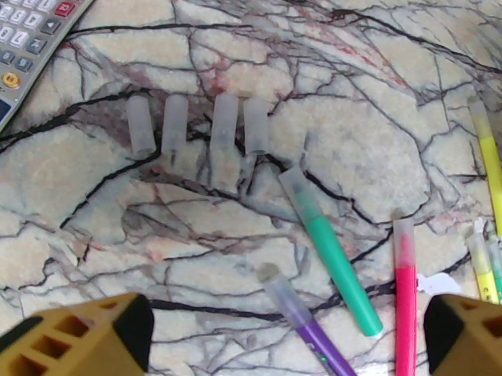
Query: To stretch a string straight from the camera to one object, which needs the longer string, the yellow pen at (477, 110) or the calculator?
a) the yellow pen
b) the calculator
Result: a)
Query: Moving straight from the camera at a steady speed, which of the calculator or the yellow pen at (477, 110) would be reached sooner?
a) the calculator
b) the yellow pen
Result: a)
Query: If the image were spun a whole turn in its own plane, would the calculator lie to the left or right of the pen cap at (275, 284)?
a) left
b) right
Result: a)
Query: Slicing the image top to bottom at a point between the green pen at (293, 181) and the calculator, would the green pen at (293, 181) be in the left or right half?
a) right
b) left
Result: a)
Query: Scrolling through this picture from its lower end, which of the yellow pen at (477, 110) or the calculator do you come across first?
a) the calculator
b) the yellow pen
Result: b)
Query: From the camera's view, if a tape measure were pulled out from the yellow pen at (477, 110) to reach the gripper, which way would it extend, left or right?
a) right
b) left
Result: b)
